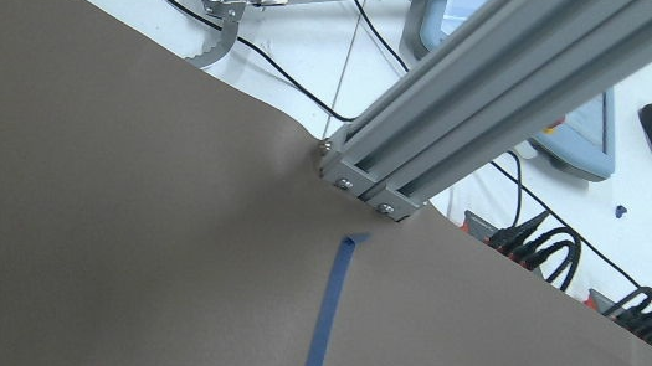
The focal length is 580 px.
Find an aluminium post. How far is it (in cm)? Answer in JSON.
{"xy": [478, 82], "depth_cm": 27.4}
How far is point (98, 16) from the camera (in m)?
0.332
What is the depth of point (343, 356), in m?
0.319
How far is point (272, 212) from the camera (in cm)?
33.5
